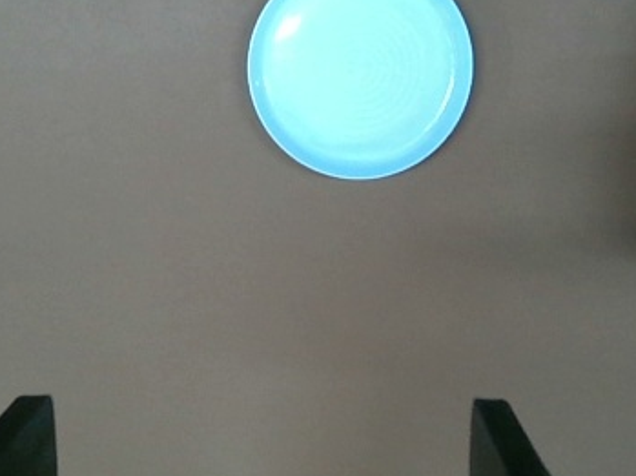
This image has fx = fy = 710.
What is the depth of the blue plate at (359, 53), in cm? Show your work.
True size ≈ 18.5 cm
Opposite edges: (248, 65), (472, 65)
Size in the image = 472 - 248 = 224 px
Depth = focal length × true size / size in the image = 710 × 18.5 / 224 = 58.6 cm
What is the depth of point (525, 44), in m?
0.587
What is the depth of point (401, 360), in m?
0.641
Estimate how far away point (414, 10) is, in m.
0.581
